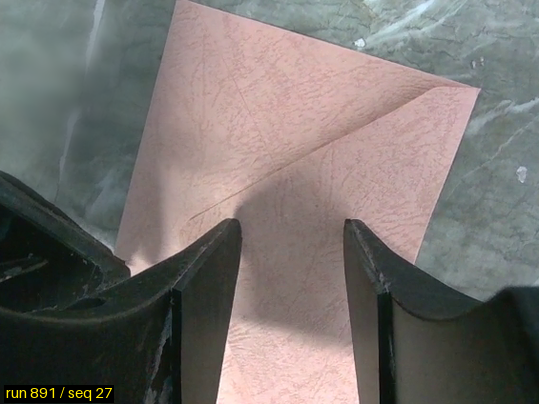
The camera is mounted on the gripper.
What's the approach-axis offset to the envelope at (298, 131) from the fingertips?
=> about 2.7 cm
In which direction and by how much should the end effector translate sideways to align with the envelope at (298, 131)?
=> right 0.2 cm
